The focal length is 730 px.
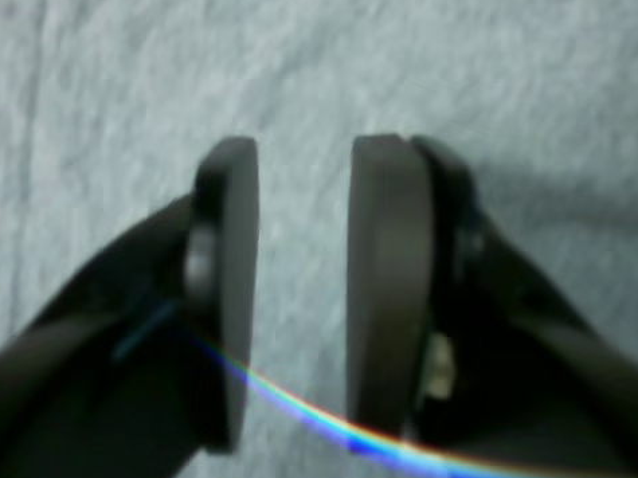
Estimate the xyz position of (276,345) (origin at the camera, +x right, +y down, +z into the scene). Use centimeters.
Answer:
(-1.3, 3.2, 22.1)

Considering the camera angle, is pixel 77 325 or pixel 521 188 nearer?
pixel 77 325

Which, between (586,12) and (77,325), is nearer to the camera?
(77,325)

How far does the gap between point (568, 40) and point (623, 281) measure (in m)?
0.09

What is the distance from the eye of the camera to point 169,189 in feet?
0.72

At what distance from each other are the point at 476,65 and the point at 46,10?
138mm

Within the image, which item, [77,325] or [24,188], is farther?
[24,188]

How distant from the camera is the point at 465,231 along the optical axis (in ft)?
0.31

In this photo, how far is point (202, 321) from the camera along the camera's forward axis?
0.298 feet

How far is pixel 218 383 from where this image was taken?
9.6 centimetres

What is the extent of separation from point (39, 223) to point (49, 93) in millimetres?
39

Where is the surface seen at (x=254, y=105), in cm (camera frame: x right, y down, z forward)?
(-2.0, -4.2, 23.0)

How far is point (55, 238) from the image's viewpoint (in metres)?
0.21

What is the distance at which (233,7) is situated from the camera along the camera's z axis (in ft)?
0.76

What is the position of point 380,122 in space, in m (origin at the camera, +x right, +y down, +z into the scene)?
(0.020, -0.038, 0.238)

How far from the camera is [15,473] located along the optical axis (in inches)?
2.50

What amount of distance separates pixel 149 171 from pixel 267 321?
57 mm

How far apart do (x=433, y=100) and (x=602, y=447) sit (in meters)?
0.19

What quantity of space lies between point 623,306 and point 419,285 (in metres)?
0.17

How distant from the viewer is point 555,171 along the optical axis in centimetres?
24.5

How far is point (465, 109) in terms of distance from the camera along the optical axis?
0.800 feet
